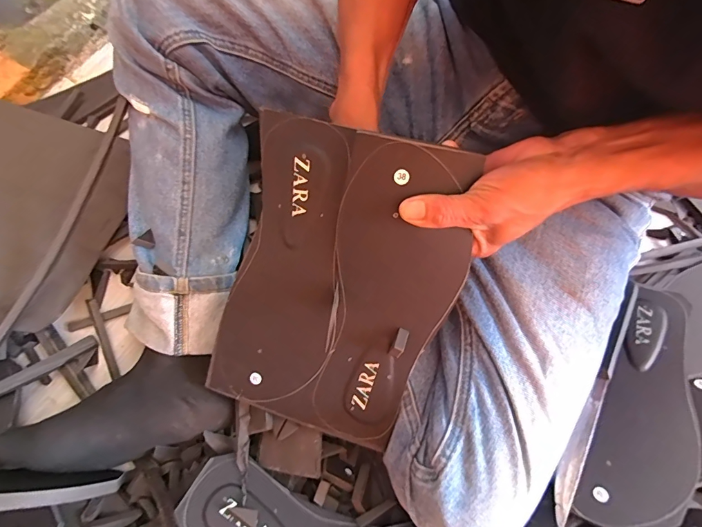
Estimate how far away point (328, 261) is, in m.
0.30
